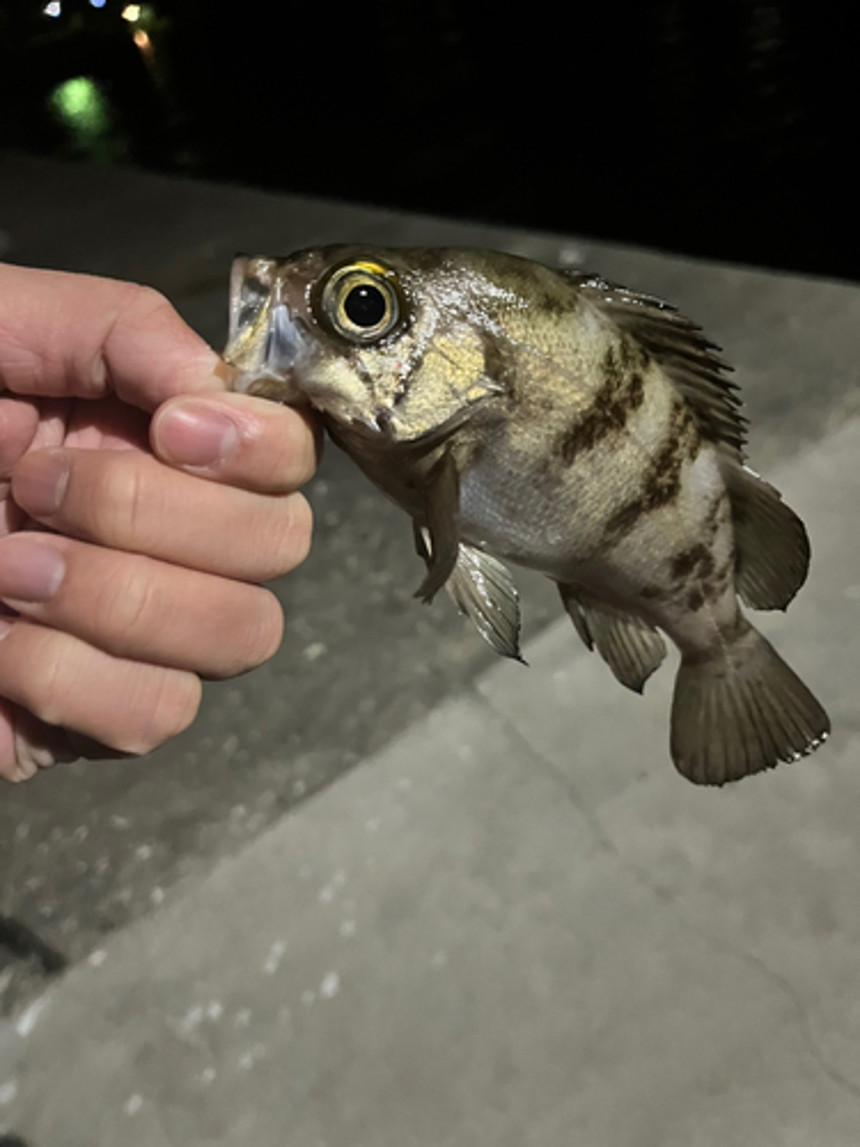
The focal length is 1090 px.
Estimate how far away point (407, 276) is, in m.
0.17
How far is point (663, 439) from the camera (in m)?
0.19
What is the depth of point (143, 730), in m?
0.21
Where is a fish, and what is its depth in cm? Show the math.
Pixel: (551, 464)
Endpoints: (294, 253), (826, 716)
Size in the image = √((826 - 294)² + (716 - 253)²) = 705 px
Actual size ≈ 12.0 cm
Depth = focal length · actual size / size in the image = 1090 · 12.0 / 705 = 18.6 cm
